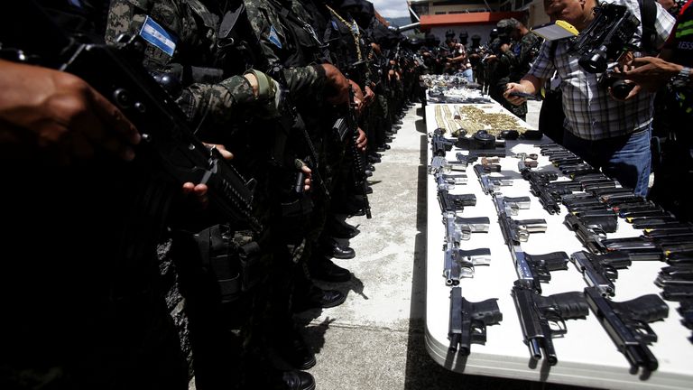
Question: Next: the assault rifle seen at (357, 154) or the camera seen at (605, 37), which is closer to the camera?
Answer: the camera

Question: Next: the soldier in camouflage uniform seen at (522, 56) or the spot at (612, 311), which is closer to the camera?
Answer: the spot at (612, 311)

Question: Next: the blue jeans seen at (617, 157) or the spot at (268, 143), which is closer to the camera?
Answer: the spot at (268, 143)

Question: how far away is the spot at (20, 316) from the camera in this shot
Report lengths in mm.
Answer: about 779 mm

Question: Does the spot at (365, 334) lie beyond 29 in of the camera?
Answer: yes

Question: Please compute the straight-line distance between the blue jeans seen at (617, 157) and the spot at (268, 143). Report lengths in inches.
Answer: about 57.7 in

